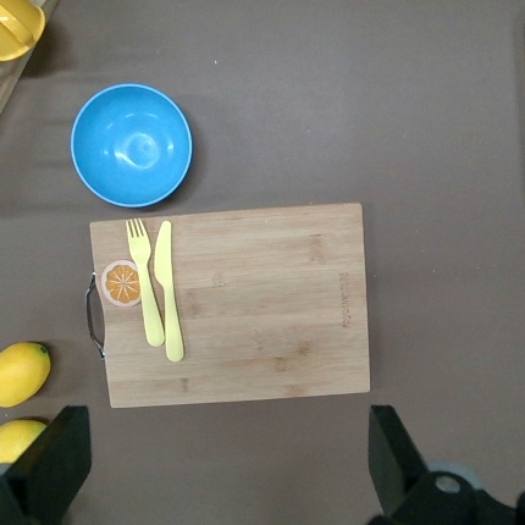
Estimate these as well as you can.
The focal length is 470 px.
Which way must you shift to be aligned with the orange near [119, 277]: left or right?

Left.

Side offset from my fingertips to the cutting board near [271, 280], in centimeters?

2.3 centimeters to the right.

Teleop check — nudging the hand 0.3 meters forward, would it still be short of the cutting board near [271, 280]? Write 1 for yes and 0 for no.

1

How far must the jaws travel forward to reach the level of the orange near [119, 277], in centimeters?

40.6 centimeters.

